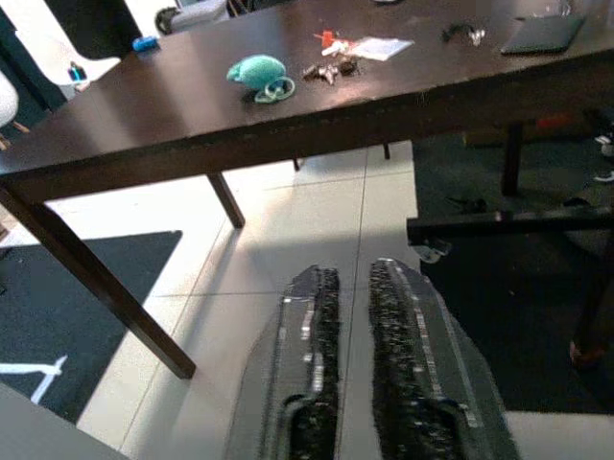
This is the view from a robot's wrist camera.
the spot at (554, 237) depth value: 1.01m
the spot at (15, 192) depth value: 0.67m
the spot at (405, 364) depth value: 0.07m
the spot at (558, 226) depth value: 0.93m
